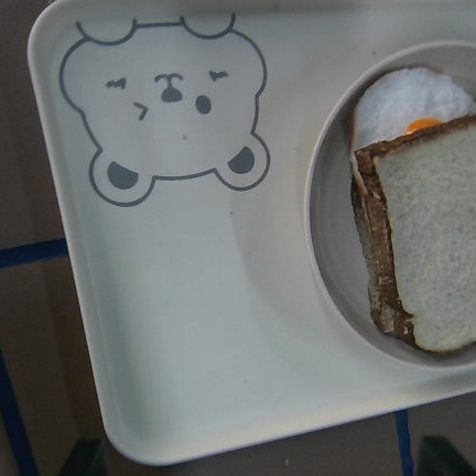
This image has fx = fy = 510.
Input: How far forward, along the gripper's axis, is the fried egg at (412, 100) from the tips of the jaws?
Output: 5.4 inches.
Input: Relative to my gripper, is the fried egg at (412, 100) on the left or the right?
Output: Right.
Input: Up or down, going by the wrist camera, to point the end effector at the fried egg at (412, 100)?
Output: Up.
